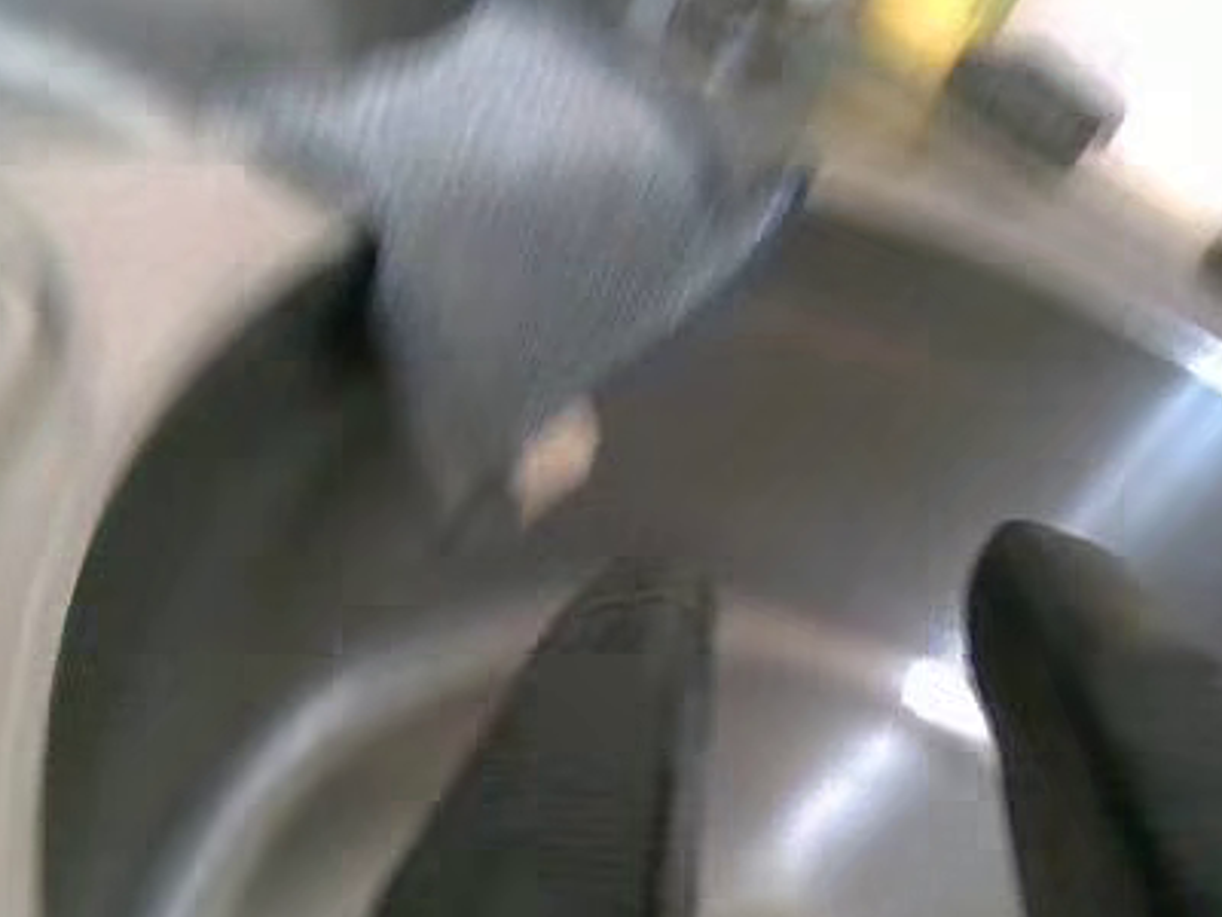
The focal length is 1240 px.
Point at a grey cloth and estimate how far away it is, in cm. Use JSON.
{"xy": [560, 203], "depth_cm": 27.0}
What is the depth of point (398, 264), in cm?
23.9
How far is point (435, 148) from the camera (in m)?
0.262
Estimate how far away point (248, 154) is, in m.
0.235
